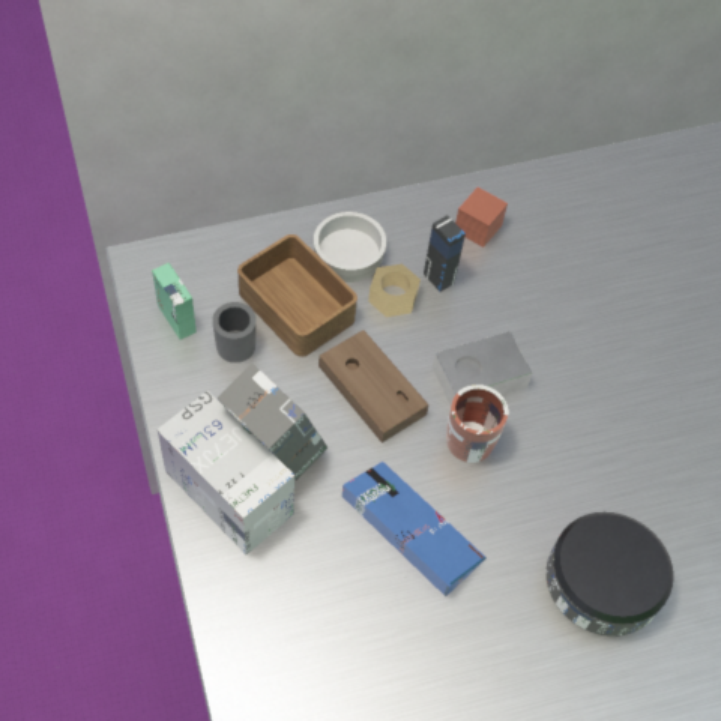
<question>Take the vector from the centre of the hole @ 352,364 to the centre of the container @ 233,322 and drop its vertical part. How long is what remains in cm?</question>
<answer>10.0</answer>
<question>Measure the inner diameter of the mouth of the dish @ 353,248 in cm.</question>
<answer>5.5</answer>
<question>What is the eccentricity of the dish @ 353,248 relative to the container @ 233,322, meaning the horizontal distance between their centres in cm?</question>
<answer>13.7</answer>
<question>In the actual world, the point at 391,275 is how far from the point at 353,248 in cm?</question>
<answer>5.0</answer>
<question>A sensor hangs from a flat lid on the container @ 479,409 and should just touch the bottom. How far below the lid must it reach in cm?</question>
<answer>4.9</answer>
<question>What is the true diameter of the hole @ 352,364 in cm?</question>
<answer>1.1</answer>
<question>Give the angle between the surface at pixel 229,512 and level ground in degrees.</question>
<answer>89</answer>
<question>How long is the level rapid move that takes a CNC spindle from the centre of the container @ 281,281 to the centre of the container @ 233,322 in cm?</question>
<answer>6.6</answer>
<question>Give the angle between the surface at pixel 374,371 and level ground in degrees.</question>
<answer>0</answer>
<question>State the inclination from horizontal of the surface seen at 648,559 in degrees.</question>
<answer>0</answer>
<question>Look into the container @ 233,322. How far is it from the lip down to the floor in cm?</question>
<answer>3.4</answer>
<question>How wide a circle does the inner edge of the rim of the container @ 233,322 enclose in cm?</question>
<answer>2.6</answer>
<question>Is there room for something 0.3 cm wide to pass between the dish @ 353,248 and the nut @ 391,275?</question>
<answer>yes</answer>
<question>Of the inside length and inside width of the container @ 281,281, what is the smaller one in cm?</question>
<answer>5.8</answer>
